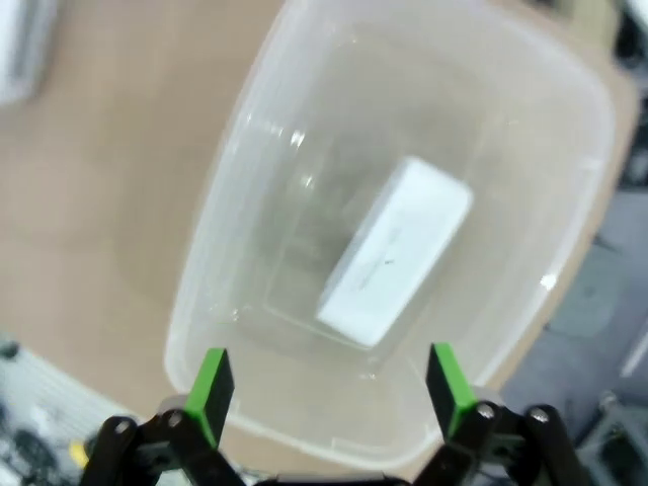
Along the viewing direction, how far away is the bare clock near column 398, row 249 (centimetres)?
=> approximately 23.7 cm
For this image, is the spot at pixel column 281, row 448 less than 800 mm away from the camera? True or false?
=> true
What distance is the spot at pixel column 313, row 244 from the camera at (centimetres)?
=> approximately 31.4 cm
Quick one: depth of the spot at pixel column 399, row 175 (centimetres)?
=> approximately 23.4 cm
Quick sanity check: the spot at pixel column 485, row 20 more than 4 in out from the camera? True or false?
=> true
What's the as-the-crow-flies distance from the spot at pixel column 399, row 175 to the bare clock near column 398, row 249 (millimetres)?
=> approximately 48 mm
